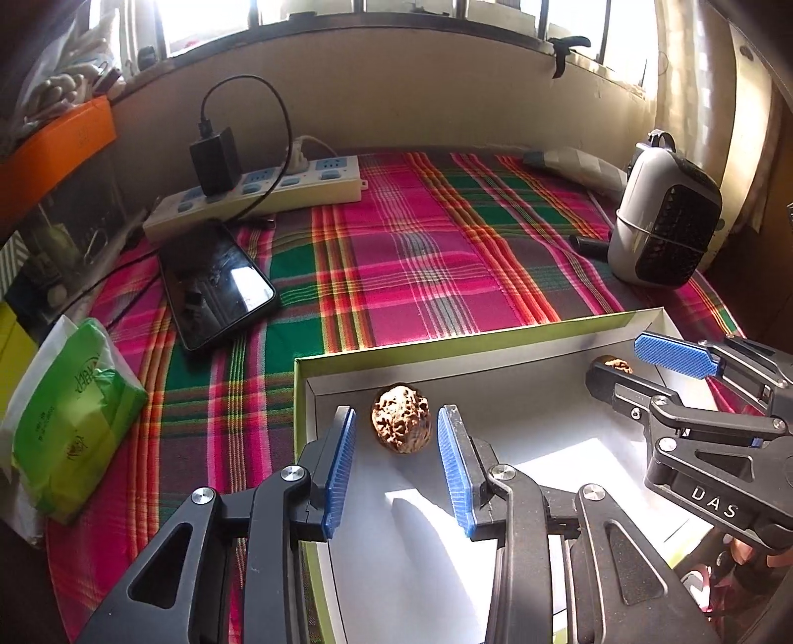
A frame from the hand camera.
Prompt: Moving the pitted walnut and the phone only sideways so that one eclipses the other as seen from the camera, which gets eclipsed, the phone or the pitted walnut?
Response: the phone

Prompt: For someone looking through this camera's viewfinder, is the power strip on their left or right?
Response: left

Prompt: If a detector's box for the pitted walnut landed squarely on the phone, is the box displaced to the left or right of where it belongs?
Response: left

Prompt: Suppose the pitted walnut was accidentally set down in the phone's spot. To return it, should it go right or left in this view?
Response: right

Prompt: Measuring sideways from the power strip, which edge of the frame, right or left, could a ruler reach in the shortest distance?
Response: left

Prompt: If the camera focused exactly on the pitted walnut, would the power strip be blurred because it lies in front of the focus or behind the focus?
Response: behind the focus

